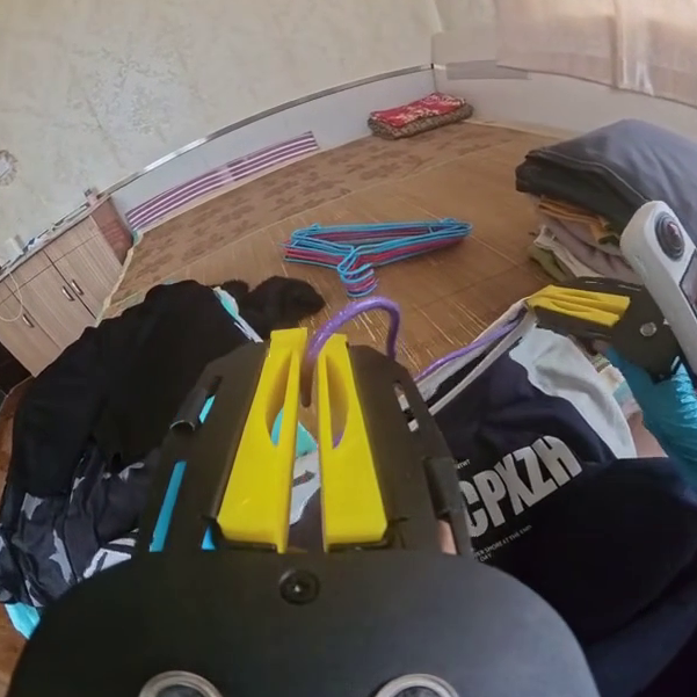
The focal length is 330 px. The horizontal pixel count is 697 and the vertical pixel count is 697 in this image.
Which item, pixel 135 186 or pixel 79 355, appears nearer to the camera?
pixel 79 355

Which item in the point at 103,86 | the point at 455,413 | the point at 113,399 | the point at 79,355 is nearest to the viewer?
the point at 455,413

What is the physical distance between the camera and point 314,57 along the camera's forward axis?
149.6 cm

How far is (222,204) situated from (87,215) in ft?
2.465

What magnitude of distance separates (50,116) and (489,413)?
98.22 inches

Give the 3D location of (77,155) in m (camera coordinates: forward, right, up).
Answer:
(1.311, -1.619, 1.156)

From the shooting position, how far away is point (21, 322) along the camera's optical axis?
1375 mm

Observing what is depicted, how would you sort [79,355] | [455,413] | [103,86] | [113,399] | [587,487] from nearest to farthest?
[587,487]
[455,413]
[113,399]
[79,355]
[103,86]

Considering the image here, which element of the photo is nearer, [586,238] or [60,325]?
[586,238]

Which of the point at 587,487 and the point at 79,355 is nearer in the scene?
the point at 587,487

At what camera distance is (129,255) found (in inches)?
58.90

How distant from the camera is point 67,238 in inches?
49.82

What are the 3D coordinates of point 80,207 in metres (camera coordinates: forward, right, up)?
(1.489, -1.674, 0.880)

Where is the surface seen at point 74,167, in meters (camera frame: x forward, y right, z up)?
(1.344, -1.651, 1.096)

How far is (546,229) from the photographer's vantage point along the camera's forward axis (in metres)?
0.558

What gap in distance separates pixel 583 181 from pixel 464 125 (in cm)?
157.2

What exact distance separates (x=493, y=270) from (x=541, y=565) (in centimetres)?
54.1

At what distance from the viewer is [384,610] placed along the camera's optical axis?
0.148ft

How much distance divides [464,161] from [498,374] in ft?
3.572

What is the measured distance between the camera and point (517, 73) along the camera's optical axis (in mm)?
1226

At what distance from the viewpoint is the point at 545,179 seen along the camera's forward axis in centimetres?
46.2

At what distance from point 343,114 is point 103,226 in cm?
162.8

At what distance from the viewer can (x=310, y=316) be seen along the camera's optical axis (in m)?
0.670
